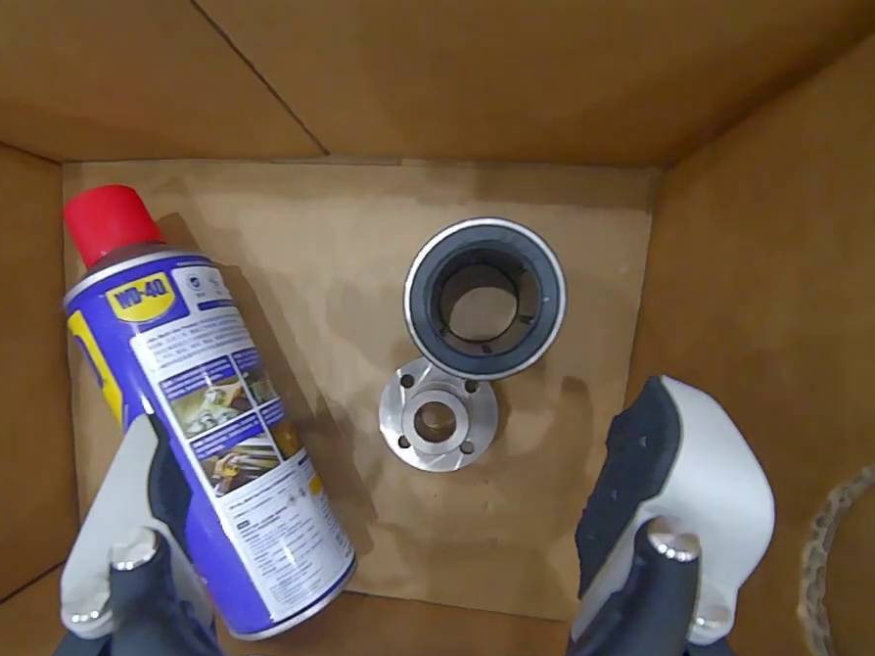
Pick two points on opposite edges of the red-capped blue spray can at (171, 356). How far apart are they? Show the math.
Physical size ≈ 19.2 cm
Edges: (87, 190), (306, 619)
Apparent size = √((306 - 87)² + (619 - 190)²) = 482 px
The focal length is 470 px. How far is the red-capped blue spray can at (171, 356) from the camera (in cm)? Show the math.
Distance from the camera = focal length · physical size / apparent size = 470 · 19.2 / 482 = 18.7 cm
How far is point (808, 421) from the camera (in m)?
0.097
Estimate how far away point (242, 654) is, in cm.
20.5
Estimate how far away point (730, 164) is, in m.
0.137
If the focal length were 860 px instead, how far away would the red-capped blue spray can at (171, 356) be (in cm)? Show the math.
Distance from the camera = focal length · physical size / apparent size = 860 · 19.2 / 482 = 34.3 cm
